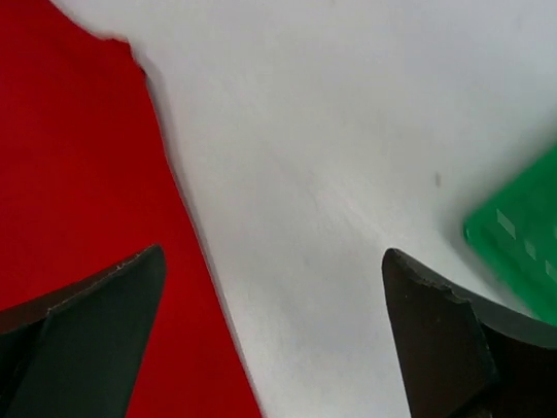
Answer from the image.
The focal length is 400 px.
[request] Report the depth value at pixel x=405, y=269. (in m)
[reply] 0.124m or so.
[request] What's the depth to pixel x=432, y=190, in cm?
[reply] That's 36.4cm.
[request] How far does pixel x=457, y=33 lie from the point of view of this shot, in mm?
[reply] The camera is 374mm from pixel x=457, y=33.
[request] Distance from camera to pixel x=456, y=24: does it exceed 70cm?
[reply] no
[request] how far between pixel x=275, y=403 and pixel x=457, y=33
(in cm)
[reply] Approximately 38.6cm.
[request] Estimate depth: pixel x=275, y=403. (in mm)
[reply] I'd estimate 371mm.
